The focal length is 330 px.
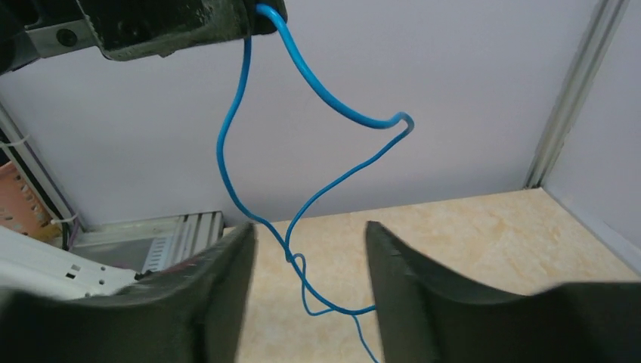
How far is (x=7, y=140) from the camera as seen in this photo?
53.5cm

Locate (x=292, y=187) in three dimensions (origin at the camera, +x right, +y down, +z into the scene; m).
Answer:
(-0.059, 0.009, 0.693)

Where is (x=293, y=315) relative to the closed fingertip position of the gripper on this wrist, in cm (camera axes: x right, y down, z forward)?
(-3.8, 18.6, 36.1)

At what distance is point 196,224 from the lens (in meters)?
0.681

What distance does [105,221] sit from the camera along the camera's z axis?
683 millimetres

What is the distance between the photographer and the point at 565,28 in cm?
57.2

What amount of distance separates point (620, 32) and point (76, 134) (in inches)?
37.23

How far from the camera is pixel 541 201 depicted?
690 mm

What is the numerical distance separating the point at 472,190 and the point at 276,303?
523mm

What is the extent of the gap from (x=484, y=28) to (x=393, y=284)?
0.599 m

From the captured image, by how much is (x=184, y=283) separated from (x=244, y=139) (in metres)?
0.555

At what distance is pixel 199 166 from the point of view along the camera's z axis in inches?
25.01

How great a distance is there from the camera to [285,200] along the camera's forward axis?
27.98 inches

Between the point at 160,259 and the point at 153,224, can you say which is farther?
the point at 153,224

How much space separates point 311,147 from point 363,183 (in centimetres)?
14.8

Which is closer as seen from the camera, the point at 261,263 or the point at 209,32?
the point at 209,32

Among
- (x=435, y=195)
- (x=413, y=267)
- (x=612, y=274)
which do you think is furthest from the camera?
(x=435, y=195)

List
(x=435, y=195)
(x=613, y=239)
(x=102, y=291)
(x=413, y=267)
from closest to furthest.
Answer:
(x=413, y=267), (x=102, y=291), (x=613, y=239), (x=435, y=195)

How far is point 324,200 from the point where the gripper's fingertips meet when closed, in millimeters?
576

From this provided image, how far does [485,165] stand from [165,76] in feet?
2.183

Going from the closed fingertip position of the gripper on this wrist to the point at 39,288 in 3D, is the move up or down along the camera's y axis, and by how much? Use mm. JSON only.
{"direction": "down", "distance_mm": 84}

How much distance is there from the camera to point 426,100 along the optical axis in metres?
0.617

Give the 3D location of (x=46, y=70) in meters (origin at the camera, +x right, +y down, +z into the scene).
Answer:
(-0.422, -0.174, 0.496)

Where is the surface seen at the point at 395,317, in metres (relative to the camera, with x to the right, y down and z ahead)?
(0.022, 0.039, 0.095)

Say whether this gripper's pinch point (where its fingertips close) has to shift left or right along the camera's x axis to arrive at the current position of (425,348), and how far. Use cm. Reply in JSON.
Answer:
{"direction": "right", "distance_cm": 2.7}

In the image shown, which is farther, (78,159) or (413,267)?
(78,159)

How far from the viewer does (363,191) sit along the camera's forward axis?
0.723 meters
